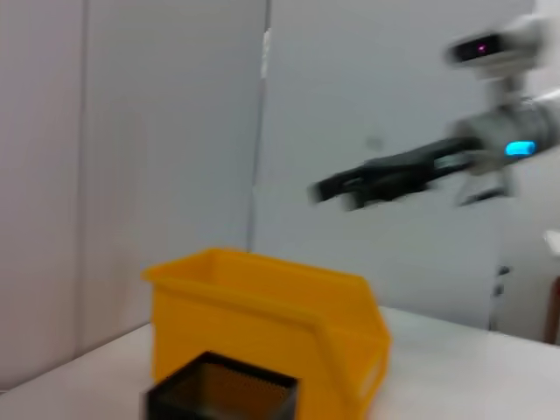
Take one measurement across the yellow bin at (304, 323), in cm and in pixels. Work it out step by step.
Actual span ≈ 23.5 cm
Edge pixels: (153, 311), (387, 360)
Span in pixels = √((387 − 153)² + (360 − 311)²) = 239 px
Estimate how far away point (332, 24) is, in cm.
84.7
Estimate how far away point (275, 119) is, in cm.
90.1
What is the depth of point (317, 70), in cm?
86.5
